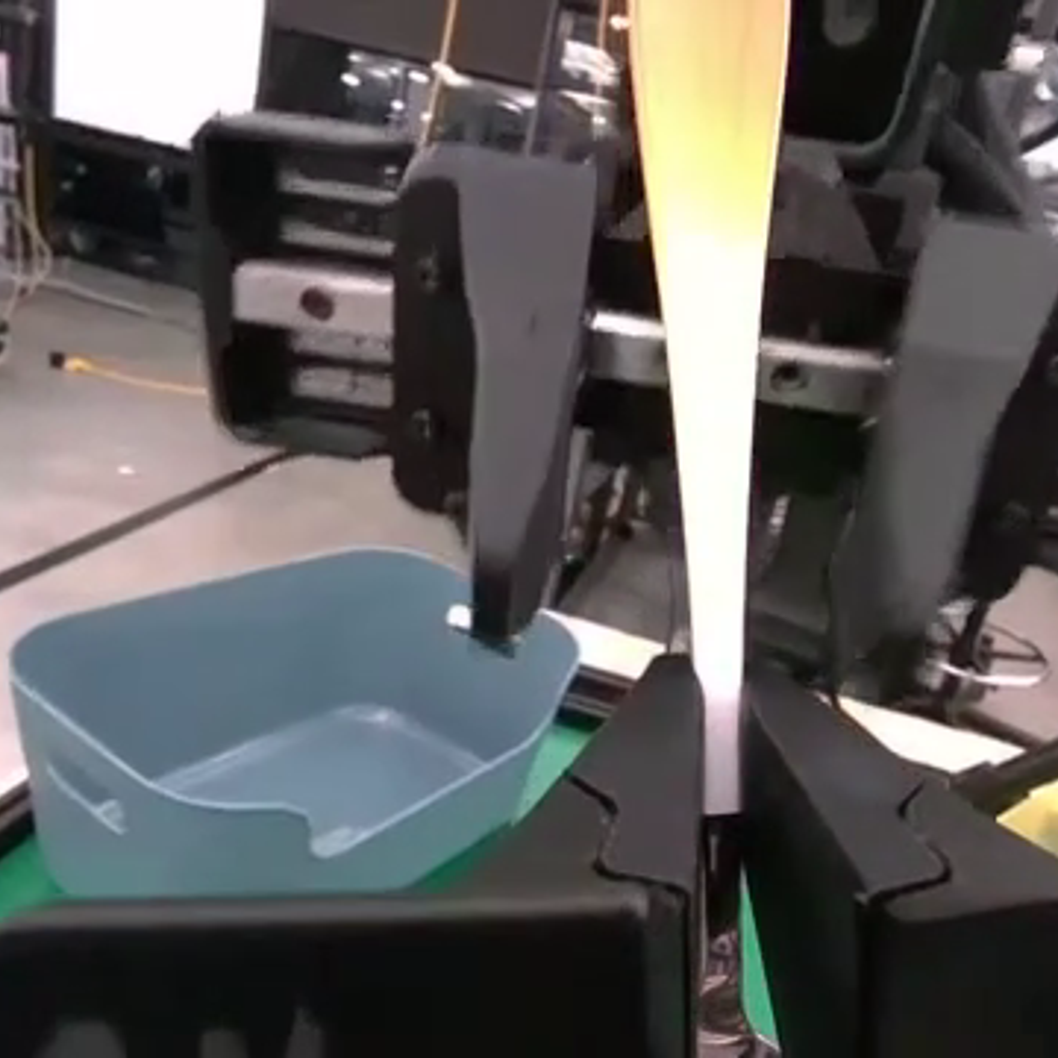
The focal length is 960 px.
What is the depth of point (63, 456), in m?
2.987
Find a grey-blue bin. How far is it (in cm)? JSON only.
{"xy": [283, 736], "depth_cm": 59.2}
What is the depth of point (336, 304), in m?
0.161
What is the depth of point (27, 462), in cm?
290.6
